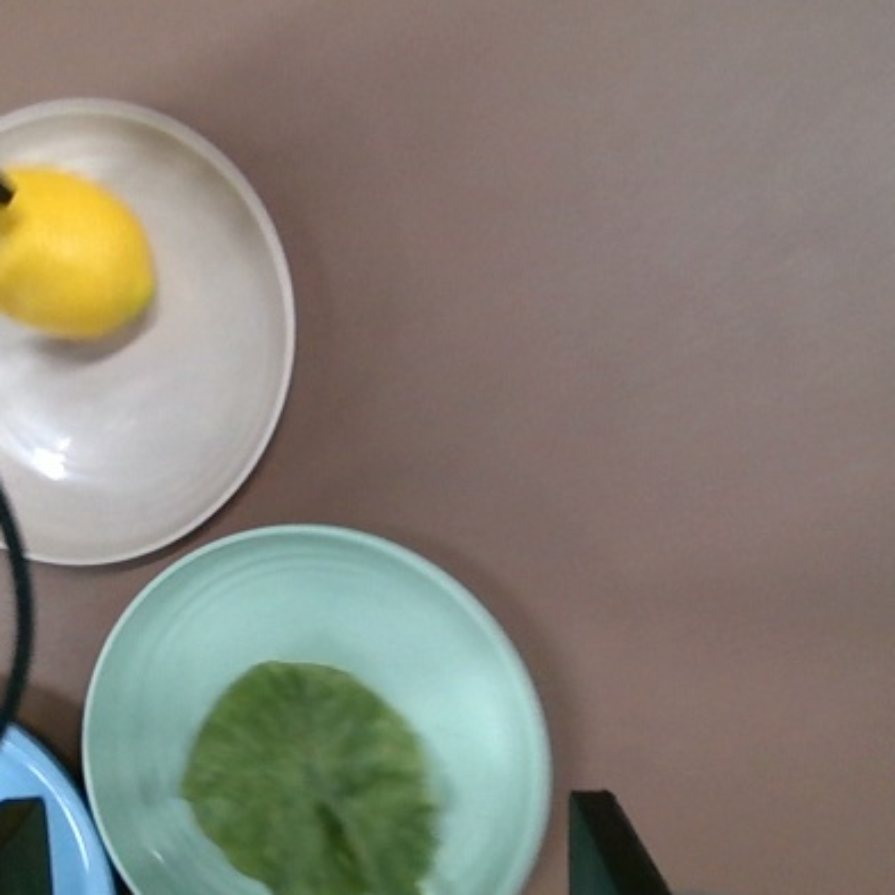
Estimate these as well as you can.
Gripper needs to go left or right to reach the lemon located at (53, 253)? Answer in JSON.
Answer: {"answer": "left"}
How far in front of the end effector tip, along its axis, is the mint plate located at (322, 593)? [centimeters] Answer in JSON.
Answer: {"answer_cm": 20.9}
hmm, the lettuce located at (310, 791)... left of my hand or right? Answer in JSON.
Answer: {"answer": "left"}
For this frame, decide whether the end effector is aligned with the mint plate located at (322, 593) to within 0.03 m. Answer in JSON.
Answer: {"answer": true}
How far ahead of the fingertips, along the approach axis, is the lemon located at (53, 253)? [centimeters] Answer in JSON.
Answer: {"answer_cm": 18.7}
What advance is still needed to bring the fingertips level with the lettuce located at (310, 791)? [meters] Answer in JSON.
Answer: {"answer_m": 0.196}
